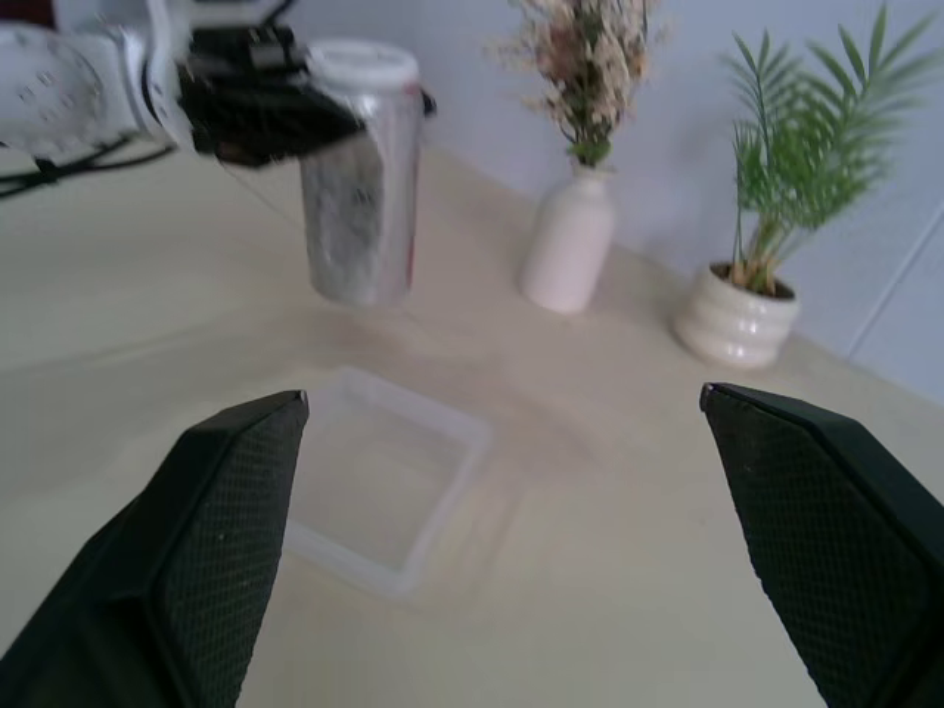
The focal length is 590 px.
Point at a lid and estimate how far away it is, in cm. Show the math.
Pixel: (362, 65)
Endpoints: (309, 64), (418, 64)
Size in pixels = 418 − 309 = 109 px
Physical size ≈ 5.4 cm
Depth = focal length × physical size ÷ size in pixels = 590 × 5.4 ÷ 109 = 29.2 cm
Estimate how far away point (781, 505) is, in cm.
7.8
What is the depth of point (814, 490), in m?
0.07
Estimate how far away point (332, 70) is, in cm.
27.1
